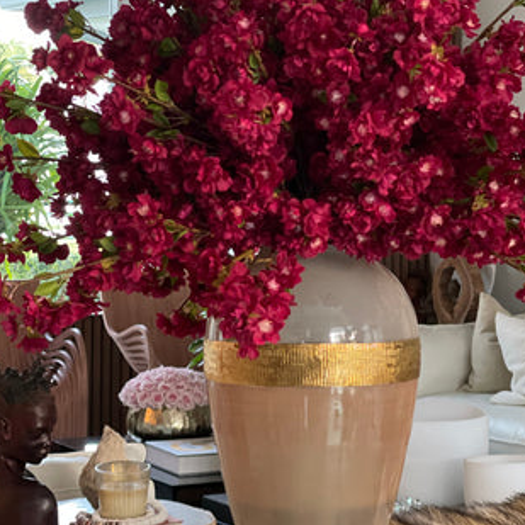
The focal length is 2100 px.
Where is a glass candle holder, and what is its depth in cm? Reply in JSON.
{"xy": [123, 488], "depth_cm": 446.0}
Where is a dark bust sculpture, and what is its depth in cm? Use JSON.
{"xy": [14, 451], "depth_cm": 438.2}
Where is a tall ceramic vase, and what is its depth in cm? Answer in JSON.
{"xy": [320, 430], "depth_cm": 297.7}
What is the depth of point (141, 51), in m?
2.994
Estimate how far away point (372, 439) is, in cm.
299.8
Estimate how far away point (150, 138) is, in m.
2.939
